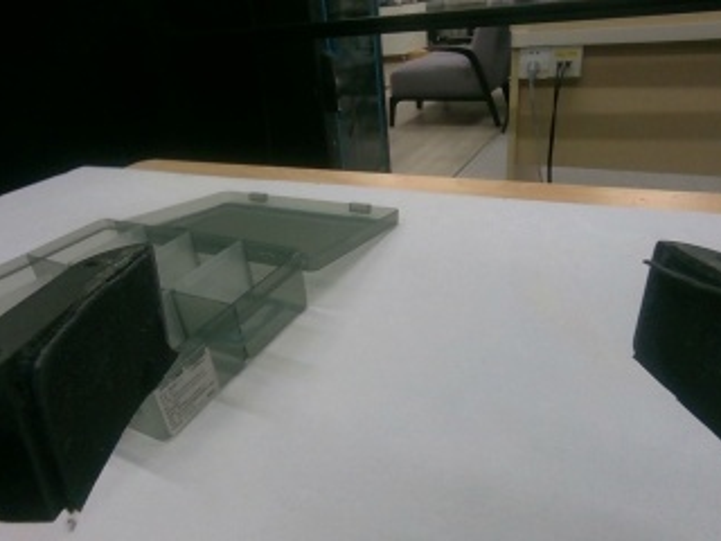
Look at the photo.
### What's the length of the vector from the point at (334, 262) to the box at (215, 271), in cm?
9.9 centimetres

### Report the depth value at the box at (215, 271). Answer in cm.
31.0 centimetres

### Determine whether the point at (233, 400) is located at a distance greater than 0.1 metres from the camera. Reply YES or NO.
YES

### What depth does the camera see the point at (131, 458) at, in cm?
22.7 centimetres

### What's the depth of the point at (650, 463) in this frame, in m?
0.191 metres

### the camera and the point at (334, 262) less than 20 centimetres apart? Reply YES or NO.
NO

